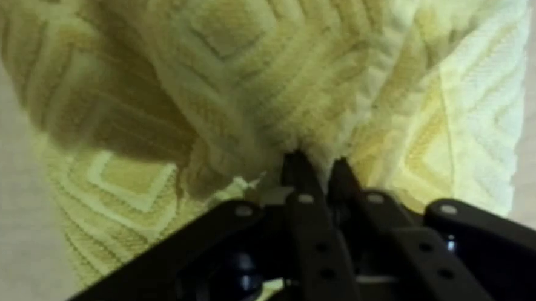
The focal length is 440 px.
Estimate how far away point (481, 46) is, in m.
0.157
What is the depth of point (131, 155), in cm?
16.2
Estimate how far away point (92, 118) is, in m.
0.157
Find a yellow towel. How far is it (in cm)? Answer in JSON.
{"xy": [234, 18], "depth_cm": 14.9}
